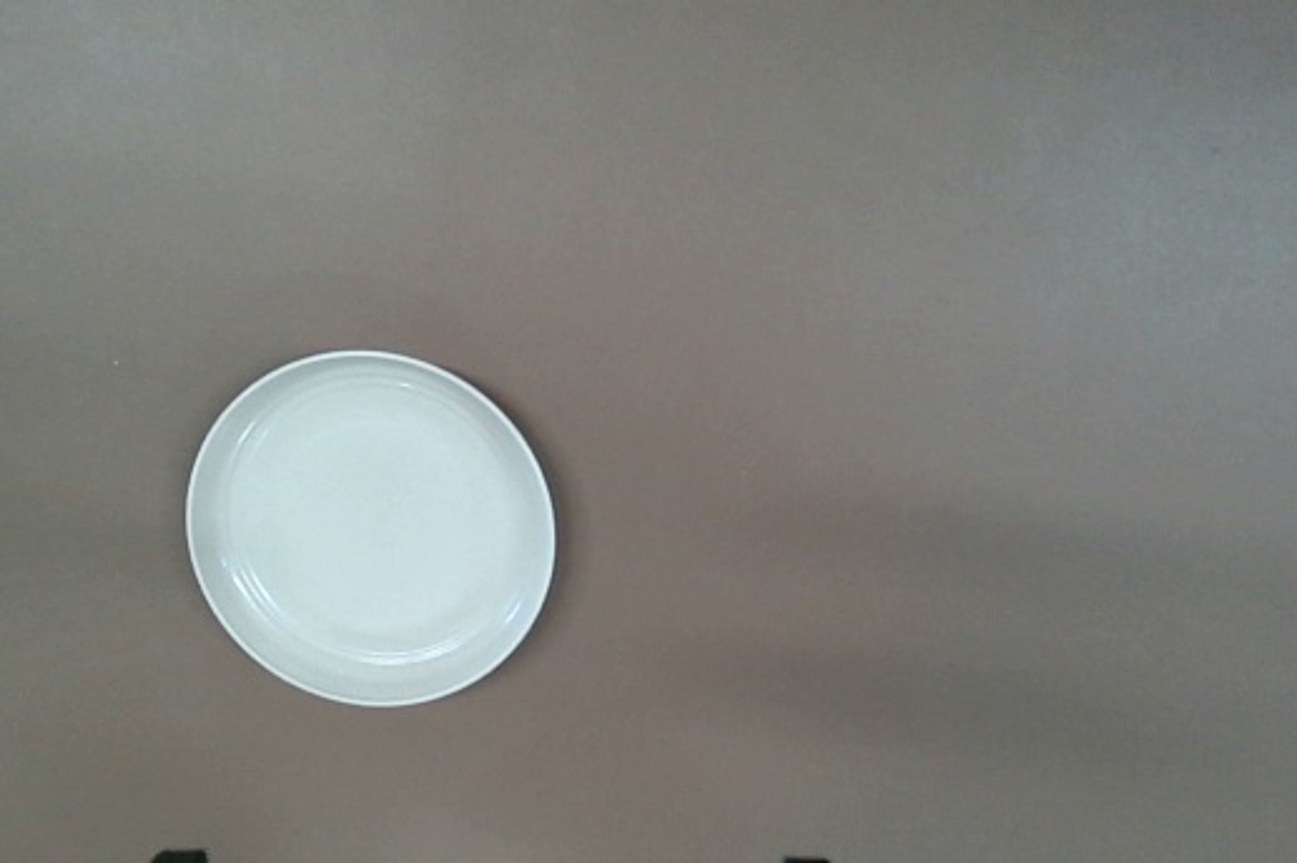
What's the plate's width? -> around 0.199 m
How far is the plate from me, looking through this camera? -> around 0.535 m
